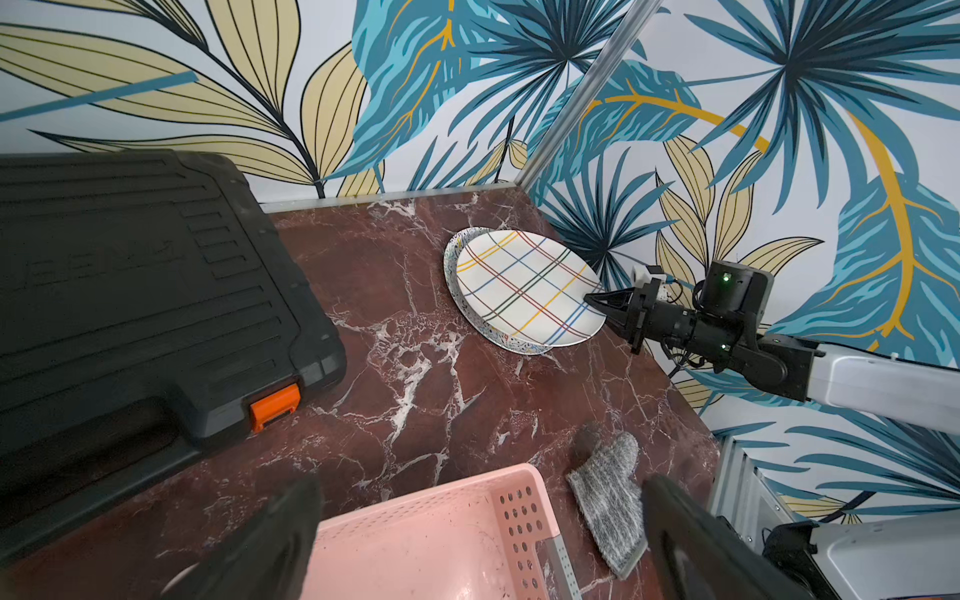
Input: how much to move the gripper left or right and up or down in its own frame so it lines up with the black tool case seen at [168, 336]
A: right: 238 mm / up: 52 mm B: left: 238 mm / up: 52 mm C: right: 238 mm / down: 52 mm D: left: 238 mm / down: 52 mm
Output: D
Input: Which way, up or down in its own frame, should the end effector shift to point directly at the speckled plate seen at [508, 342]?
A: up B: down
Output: B
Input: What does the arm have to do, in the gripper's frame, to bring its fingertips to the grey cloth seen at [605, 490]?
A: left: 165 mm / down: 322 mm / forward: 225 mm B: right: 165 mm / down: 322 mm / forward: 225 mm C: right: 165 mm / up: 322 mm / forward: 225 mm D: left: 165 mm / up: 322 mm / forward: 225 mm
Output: B
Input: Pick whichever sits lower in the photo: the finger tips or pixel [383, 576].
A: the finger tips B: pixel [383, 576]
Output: B
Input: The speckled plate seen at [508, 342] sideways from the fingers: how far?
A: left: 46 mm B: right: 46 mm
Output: B
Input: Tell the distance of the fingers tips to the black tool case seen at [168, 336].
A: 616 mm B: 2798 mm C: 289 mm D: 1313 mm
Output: C
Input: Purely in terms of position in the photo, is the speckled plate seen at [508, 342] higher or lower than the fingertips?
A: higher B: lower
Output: A
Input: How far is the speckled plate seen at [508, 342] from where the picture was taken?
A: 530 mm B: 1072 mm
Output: A
